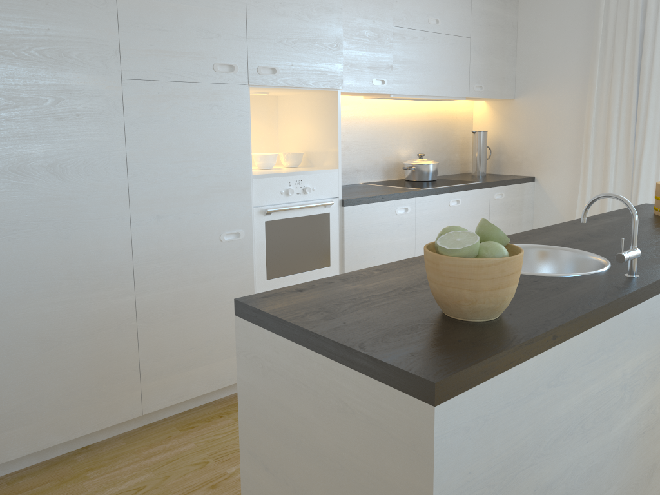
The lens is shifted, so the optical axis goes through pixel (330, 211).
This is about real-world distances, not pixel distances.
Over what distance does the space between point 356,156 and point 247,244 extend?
57.1 inches

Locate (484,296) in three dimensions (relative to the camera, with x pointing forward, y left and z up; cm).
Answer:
(113, -31, -17)

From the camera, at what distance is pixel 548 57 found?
14.0ft

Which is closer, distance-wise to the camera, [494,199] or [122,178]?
[122,178]

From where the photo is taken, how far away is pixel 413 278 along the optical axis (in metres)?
1.51

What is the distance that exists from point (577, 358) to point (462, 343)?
12.9 inches

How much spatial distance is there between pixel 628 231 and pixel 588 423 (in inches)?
43.1

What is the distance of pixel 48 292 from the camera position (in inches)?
86.9

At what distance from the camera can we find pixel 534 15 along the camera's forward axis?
4312 millimetres

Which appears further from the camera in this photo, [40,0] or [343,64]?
[343,64]

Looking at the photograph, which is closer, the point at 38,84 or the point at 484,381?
the point at 484,381

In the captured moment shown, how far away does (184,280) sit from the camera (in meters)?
2.58

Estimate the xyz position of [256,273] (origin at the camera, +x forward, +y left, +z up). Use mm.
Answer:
(2856, 366, -311)

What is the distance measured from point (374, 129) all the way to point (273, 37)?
1.47 metres

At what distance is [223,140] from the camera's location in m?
2.64

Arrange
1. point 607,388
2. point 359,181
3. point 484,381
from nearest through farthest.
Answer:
point 484,381 → point 607,388 → point 359,181

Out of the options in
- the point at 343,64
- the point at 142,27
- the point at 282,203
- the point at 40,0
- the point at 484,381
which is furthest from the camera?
the point at 343,64

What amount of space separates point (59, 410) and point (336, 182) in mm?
1703

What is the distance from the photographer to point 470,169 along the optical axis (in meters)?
4.88

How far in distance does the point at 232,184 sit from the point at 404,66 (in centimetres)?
156

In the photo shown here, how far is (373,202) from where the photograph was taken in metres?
3.31

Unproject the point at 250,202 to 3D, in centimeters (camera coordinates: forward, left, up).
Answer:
(277, 39, 4)

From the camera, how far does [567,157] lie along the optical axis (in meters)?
4.23
